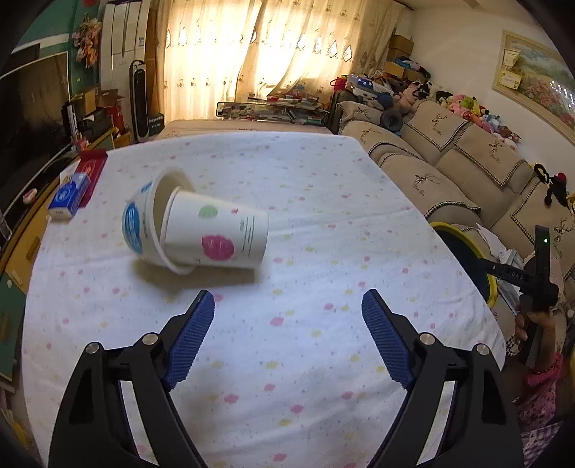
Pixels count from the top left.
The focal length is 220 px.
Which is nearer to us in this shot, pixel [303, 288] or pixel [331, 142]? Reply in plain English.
Looking at pixel [303, 288] and pixel [331, 142], what sits nearer the lens is pixel [303, 288].
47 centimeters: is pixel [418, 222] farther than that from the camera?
No
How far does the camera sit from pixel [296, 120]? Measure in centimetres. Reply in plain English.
Pixel [296, 120] sits 223.0 centimeters from the camera.
